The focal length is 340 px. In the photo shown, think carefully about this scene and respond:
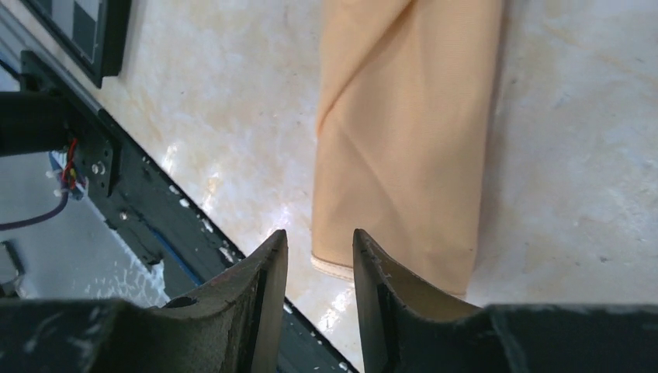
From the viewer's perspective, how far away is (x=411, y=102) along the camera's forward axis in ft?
0.495

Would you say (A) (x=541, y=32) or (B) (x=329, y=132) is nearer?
(A) (x=541, y=32)

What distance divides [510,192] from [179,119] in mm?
240

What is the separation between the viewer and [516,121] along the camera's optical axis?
0.464ft

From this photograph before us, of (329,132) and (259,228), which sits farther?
(259,228)

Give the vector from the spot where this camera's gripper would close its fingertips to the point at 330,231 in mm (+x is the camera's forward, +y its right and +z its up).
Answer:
(29, 4, -2)

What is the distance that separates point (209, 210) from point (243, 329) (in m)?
0.225

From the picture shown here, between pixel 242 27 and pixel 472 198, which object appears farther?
pixel 242 27

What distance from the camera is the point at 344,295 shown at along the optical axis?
0.218 meters

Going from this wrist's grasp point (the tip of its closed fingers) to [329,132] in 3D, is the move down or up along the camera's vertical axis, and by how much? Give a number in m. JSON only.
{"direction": "up", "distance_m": 0.048}

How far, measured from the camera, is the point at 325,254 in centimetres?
18.2

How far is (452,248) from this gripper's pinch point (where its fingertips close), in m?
0.064

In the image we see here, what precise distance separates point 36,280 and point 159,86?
1.829 ft

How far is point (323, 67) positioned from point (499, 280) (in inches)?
5.19

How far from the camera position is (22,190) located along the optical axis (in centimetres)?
52.1

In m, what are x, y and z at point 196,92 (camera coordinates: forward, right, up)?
(0.249, -0.099, 0.071)

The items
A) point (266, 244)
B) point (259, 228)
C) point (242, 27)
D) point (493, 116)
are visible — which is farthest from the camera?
point (259, 228)

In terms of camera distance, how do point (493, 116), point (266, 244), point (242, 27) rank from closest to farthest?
point (266, 244) < point (493, 116) < point (242, 27)

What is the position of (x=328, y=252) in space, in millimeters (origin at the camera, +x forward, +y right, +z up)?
(181, 0, -34)

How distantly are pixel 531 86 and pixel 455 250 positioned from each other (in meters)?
0.078

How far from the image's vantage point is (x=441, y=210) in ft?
0.512

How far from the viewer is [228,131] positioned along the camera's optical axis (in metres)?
0.239

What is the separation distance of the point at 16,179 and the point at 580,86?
711mm

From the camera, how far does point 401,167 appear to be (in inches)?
6.26

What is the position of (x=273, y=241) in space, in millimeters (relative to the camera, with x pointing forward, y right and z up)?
(124, -21, -19)

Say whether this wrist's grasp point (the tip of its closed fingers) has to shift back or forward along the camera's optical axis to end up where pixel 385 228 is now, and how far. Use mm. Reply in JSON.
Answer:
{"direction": "forward", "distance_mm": 21}

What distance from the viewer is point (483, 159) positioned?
145 mm
